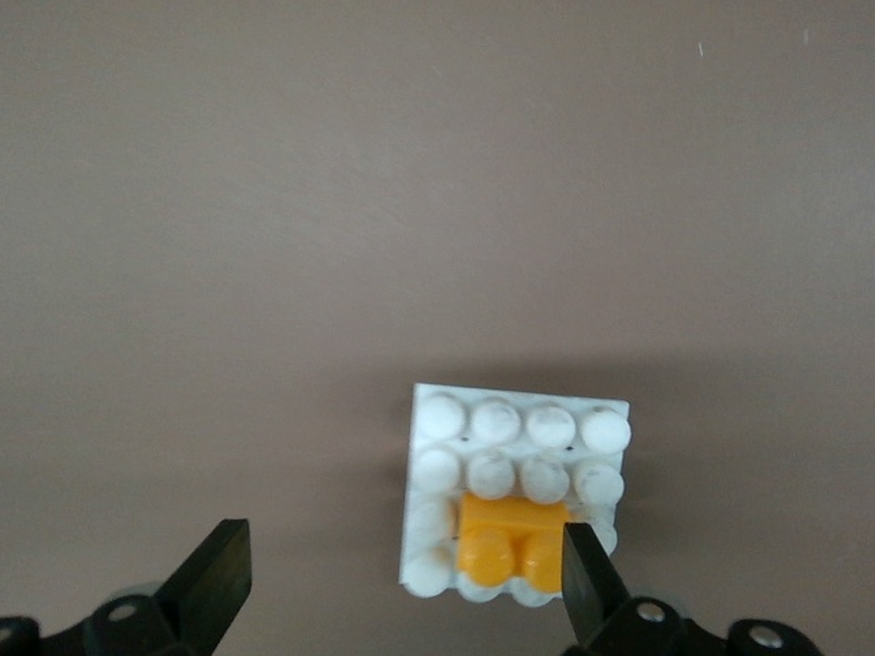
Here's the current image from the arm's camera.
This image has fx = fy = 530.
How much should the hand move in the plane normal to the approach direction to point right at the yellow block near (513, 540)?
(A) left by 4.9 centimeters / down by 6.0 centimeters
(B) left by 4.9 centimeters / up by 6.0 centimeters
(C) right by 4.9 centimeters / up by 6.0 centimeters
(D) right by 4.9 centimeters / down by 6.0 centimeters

D

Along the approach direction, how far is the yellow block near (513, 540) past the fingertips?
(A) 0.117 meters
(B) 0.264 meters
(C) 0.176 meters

A

